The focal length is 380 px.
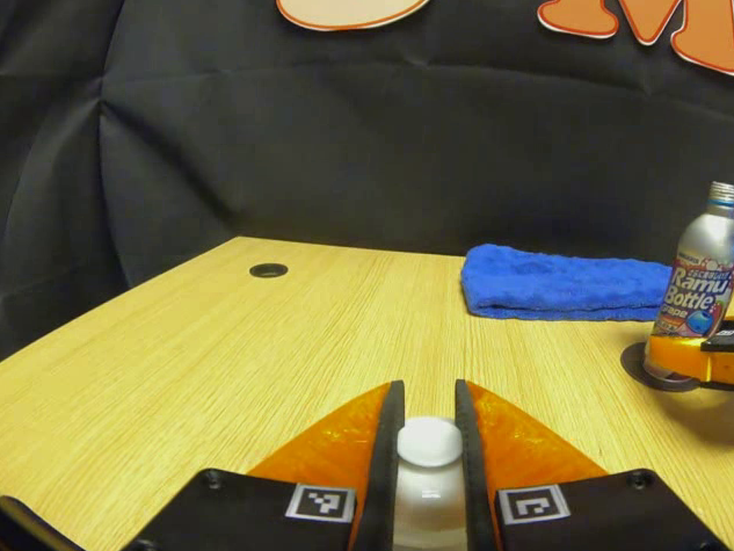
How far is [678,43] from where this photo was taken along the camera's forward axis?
10.97 inches

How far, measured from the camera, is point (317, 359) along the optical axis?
13.39 inches

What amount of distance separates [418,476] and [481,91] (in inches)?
20.24

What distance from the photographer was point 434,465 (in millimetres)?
100

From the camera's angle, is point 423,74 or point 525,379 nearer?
point 525,379

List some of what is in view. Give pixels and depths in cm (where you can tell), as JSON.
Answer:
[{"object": "white lid", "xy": [429, 446], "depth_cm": 10.9}, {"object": "white cup", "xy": [422, 535]}, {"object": "bottle", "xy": [703, 274], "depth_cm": 19.7}]

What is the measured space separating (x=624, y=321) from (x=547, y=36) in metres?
0.447

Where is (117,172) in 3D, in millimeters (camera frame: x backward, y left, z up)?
(-576, 494, 202)

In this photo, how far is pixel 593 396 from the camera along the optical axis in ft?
0.837

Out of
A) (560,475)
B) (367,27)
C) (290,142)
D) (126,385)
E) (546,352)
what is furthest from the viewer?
(290,142)

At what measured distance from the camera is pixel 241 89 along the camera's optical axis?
518 mm

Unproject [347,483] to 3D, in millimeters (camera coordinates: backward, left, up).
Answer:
(-88, 8, -65)

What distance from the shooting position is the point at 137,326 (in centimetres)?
36.0

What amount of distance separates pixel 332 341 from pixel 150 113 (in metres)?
0.560

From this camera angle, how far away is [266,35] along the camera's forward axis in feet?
1.518

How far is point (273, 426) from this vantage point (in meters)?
0.245

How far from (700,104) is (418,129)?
454 millimetres

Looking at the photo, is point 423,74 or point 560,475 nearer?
point 560,475
